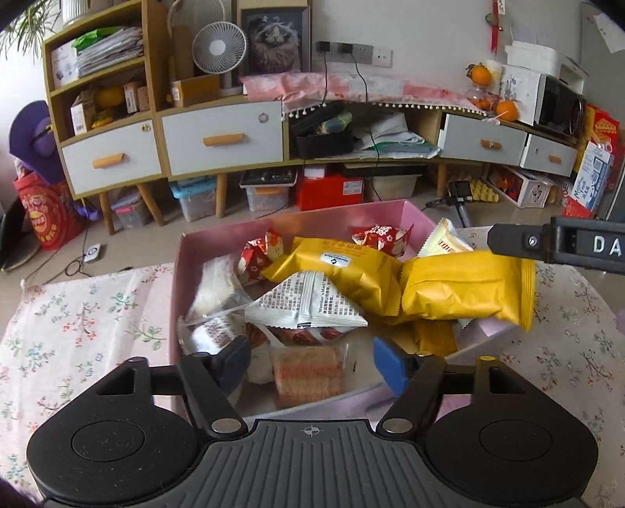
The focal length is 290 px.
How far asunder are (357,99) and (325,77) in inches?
4.95

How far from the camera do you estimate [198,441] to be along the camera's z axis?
53 mm

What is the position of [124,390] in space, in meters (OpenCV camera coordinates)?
(-0.060, 0.038, 0.073)

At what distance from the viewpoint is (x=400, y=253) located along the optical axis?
11.12 inches

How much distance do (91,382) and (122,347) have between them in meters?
0.05

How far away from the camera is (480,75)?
35.02 inches

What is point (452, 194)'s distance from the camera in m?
0.92

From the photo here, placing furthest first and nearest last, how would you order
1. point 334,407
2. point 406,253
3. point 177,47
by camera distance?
point 177,47, point 406,253, point 334,407

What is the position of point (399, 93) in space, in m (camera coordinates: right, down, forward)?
(0.282, -0.580, 0.798)

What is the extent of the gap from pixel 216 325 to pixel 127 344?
4.62 inches

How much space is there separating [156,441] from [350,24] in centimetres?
124.1

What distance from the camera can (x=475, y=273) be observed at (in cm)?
18.5

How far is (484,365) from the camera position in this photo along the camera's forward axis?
0.08 meters

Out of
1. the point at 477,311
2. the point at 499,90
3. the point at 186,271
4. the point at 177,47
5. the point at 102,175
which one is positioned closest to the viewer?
the point at 477,311

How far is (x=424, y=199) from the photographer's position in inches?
42.21

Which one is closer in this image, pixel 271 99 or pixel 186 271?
pixel 186 271

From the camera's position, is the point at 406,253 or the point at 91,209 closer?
the point at 406,253

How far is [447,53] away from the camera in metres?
0.90

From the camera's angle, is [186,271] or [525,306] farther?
[186,271]

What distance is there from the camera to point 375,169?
95.0cm

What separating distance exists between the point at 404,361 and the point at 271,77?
2.994 feet

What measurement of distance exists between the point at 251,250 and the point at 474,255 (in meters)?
0.18

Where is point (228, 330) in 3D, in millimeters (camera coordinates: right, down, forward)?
(-51, 36, 168)
